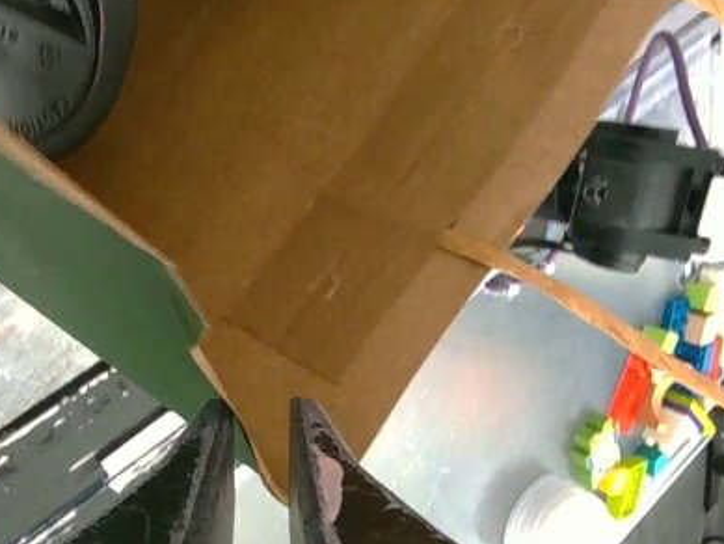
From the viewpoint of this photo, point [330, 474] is 4.0 inches away.
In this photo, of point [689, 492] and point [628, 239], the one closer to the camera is point [628, 239].
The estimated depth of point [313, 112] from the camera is 8.3 inches.
